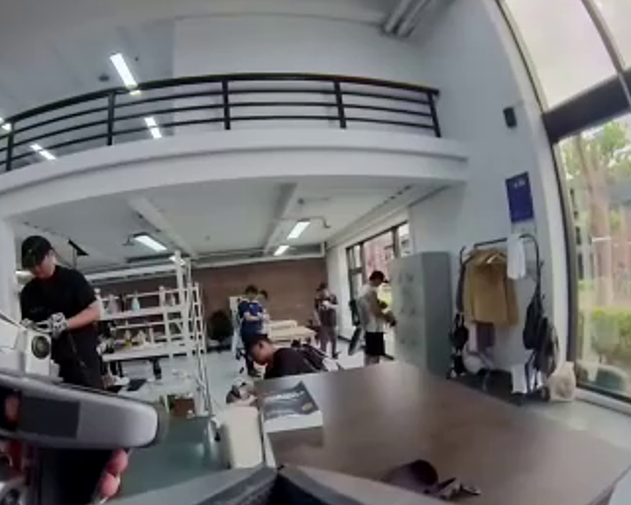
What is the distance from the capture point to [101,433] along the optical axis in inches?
3.94

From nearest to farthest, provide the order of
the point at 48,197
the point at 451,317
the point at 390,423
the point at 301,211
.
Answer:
the point at 390,423 → the point at 48,197 → the point at 451,317 → the point at 301,211

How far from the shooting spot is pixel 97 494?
0.110 meters

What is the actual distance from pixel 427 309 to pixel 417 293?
0.273m

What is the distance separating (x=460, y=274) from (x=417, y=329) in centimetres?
112.1

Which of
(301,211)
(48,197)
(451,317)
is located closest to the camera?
(48,197)

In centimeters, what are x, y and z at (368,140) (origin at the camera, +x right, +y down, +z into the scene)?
(59.3, -125.1, 338.1)

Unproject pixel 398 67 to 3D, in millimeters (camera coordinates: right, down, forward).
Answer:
(1168, -2602, 4056)

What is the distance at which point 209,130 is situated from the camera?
3.381 meters

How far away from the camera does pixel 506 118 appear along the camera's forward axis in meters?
2.989

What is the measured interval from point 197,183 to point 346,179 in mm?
1656

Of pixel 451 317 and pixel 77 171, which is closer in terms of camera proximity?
pixel 77 171

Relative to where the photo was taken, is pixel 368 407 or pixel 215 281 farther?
pixel 215 281

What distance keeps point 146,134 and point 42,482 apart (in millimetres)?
4024

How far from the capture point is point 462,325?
3361mm

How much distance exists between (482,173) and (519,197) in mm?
641

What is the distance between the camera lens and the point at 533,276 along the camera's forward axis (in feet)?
8.820

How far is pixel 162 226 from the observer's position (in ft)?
15.284

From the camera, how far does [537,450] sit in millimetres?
561

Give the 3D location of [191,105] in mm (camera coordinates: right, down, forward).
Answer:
(-1391, -1805, 3335)

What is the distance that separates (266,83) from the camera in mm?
3555

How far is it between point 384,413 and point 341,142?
2964 mm
